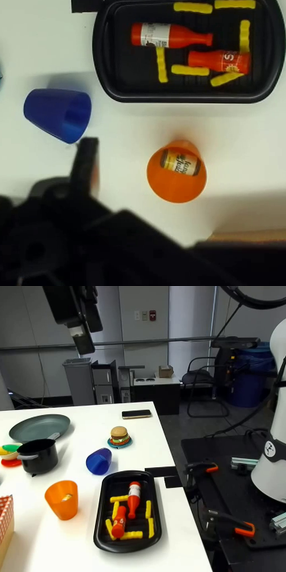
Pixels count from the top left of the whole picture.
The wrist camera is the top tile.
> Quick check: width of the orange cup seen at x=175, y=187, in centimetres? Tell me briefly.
About 7.9 cm.
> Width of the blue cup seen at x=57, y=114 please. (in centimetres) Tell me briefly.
The blue cup seen at x=57, y=114: about 6.8 cm.
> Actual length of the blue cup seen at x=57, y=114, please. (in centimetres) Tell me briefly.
Around 10.1 cm, longest side.
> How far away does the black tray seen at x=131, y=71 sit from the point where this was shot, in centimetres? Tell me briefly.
59.9 cm or so.
